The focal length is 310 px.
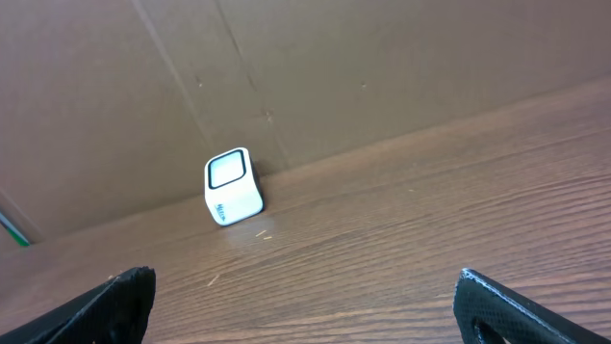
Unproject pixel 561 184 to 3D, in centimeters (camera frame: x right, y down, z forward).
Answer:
(28.6, 1.4, 34.8)

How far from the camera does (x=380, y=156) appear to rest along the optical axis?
22.26 inches

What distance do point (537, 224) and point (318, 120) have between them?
1.325ft

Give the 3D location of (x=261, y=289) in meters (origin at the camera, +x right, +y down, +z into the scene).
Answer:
(-0.053, 0.141, 0.374)

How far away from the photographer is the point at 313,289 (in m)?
0.346

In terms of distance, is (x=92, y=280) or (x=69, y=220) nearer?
(x=92, y=280)

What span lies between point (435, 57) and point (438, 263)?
1.260ft

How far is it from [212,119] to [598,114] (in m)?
0.638

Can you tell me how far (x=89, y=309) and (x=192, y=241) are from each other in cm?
50.5

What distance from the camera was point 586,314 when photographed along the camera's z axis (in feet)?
0.748

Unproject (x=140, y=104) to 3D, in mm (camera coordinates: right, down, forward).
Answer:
(-344, -141, 646)

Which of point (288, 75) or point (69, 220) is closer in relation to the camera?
point (288, 75)

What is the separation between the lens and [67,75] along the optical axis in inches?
24.95

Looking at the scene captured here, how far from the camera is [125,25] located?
1.884 feet

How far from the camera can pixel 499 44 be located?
1.723ft

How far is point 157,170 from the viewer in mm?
717

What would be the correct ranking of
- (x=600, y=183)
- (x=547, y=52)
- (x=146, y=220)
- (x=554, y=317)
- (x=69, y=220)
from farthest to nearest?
(x=69, y=220) → (x=146, y=220) → (x=547, y=52) → (x=600, y=183) → (x=554, y=317)

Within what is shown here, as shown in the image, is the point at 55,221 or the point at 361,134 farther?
the point at 55,221

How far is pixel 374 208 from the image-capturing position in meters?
0.435

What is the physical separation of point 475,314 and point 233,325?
0.314m

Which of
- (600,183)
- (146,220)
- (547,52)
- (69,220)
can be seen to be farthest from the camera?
(69,220)

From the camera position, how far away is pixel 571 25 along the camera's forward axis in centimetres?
50.2

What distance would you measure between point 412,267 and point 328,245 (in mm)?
113
